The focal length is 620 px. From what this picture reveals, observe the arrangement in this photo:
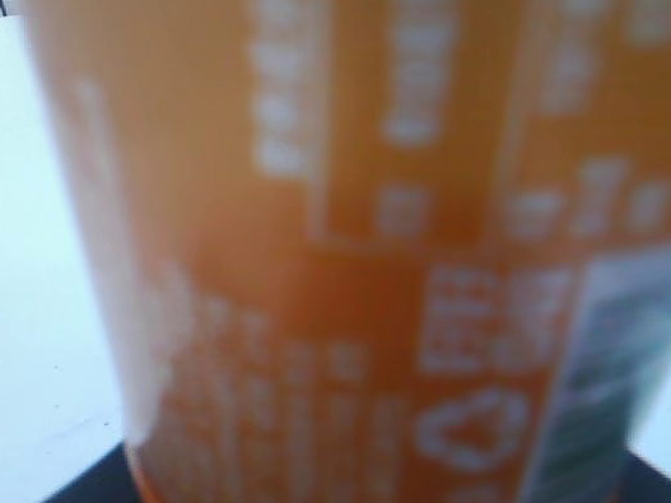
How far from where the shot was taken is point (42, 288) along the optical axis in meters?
0.255

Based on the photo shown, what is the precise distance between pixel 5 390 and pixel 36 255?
0.080 metres

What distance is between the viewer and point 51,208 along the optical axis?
1.005 ft

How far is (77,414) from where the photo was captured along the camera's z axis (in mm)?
201

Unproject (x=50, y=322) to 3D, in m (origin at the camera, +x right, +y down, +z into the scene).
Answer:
(-0.105, 0.026, 0.237)

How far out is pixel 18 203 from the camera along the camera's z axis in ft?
1.025

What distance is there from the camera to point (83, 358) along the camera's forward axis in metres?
0.221

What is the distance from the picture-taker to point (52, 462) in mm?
187

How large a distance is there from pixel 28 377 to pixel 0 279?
0.064m

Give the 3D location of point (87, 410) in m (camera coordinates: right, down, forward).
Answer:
(-0.078, 0.050, 0.202)

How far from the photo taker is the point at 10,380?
215 millimetres

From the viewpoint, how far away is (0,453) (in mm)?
191

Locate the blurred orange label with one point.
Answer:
(388, 255)
